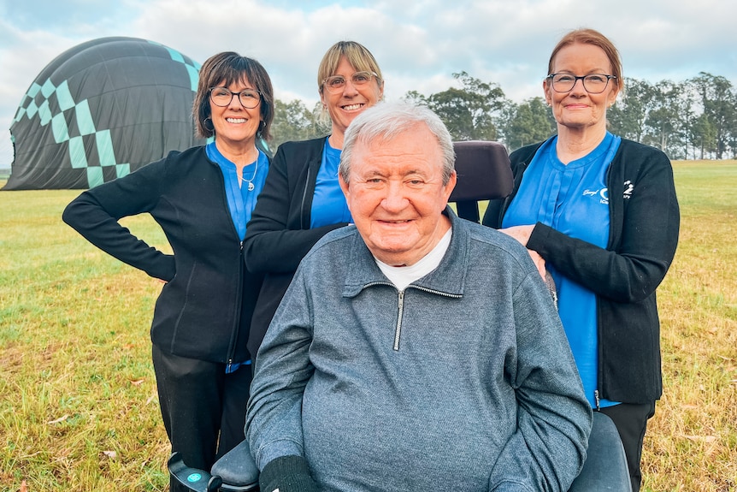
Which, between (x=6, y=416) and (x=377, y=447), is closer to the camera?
(x=377, y=447)

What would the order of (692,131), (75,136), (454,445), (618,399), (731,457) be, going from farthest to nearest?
(692,131)
(75,136)
(731,457)
(618,399)
(454,445)

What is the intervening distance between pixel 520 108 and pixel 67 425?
71763mm

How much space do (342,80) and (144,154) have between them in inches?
756

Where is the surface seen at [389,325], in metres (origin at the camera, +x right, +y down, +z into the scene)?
(0.07, 0.26, 1.78)

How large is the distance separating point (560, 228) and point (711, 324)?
169 inches

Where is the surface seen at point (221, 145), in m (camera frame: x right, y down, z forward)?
(-0.72, -0.49, 2.59)

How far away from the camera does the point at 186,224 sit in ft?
7.95

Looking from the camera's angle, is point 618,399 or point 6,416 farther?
point 6,416

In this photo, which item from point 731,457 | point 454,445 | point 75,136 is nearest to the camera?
point 454,445

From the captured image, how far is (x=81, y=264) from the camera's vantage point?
8.80 meters

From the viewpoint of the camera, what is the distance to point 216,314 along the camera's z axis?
2.40m

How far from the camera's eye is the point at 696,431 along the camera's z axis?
3.44 metres

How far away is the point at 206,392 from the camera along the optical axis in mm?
2475

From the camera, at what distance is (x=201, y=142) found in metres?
18.9

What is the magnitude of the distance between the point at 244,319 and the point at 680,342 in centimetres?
423

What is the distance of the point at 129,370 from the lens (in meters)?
4.53

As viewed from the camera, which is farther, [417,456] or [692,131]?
[692,131]

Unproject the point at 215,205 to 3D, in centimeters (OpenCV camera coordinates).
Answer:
(-70, -18, 244)

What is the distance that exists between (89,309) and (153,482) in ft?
12.6

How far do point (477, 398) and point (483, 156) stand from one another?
3.13ft

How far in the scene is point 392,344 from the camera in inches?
69.1

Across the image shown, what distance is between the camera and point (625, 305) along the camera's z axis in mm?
1970
